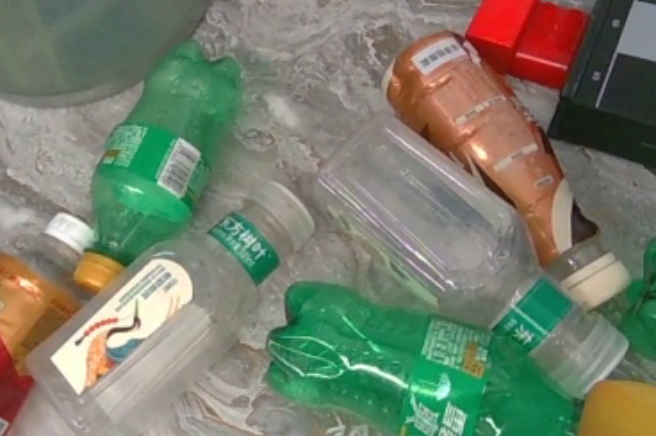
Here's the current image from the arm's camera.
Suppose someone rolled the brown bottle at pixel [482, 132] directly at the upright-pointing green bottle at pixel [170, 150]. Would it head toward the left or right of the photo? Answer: left
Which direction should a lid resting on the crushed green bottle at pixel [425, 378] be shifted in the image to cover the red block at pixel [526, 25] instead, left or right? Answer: right
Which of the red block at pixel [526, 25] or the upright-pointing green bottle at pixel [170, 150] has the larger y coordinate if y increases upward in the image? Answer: the red block
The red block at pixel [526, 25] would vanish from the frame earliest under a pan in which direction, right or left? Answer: left
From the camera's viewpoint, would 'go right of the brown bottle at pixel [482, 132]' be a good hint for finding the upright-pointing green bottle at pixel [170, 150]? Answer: no
